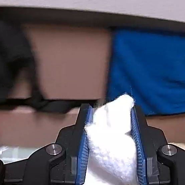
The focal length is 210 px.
The image puts the crumpled white tissue near [110, 148] at a depth of 94 mm.
In this image, the depth of the spot at [78, 74] is roughly 337 mm.
The depth at the spot at [127, 3] is 263 mm.
Going straight from the spot at [127, 3] to the crumpled white tissue near [110, 148] covers 228 mm.
From the viewpoint of this photo, the spot at [103, 98] is 370 mm away.
Measured from the camera, the spot at [59, 152] is 82 mm away.
